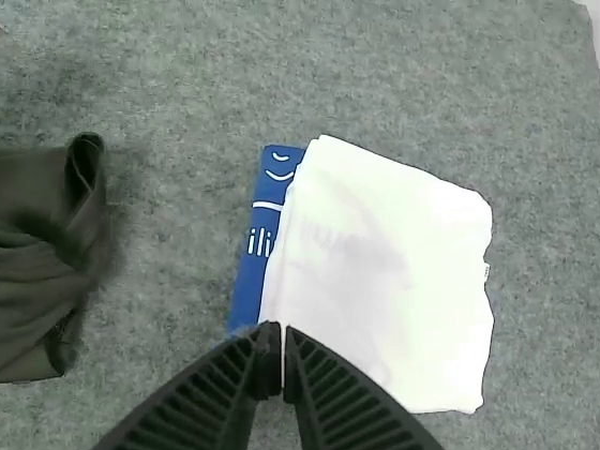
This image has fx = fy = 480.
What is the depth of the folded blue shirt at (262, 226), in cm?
34.5
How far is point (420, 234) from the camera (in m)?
0.314
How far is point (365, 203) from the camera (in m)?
0.317
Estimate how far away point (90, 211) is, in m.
0.312
